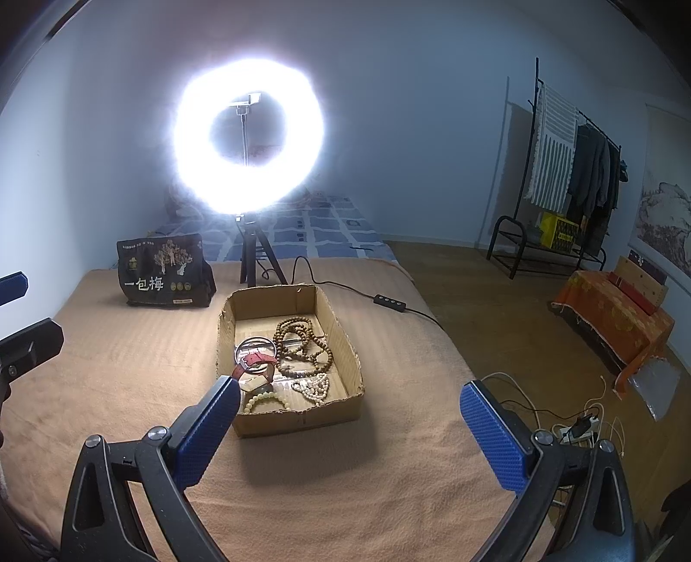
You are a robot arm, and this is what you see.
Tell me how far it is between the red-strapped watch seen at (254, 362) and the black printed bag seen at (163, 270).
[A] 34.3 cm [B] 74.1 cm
A
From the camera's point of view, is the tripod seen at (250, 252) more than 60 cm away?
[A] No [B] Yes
A
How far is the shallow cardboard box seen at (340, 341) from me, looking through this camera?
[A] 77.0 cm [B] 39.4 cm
B
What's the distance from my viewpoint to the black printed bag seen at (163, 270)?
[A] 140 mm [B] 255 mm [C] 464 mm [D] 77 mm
C
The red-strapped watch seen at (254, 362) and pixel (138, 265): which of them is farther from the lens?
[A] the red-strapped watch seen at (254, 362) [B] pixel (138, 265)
B
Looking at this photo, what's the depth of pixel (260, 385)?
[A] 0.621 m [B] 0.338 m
B
